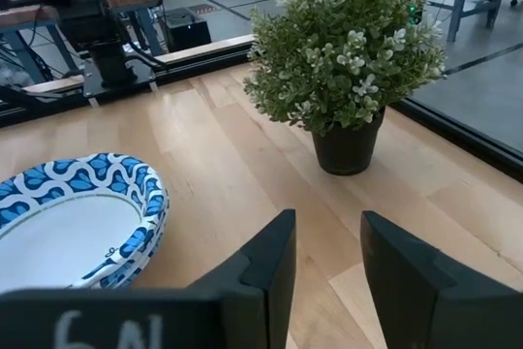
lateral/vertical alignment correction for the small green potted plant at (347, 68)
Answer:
right by 22 mm, up by 47 mm
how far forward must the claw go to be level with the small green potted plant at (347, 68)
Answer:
157 mm
